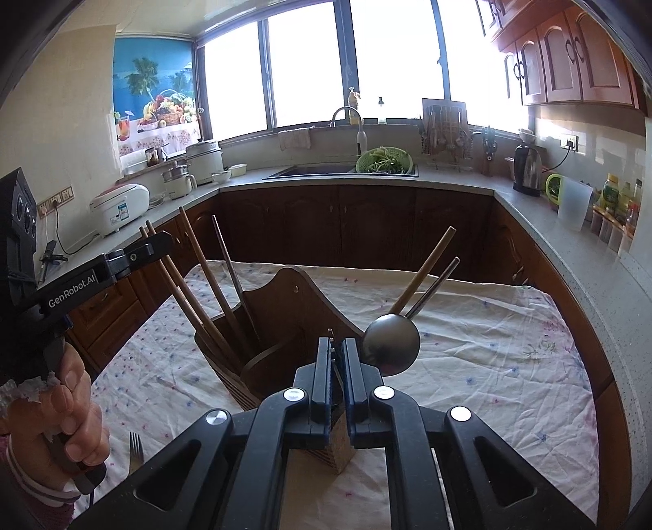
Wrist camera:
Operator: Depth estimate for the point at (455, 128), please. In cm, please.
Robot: About 106.1 centimetres from the camera.
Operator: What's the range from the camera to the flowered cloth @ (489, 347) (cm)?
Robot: Looks like 30.4 centimetres.
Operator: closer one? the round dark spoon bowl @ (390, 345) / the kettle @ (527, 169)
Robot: The closer one is the round dark spoon bowl.
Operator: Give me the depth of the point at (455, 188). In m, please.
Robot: It's about 0.934 metres away.
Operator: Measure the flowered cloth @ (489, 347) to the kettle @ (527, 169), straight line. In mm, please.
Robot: They're about 1009 millimetres apart.
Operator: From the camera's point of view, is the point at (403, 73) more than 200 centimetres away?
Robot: no
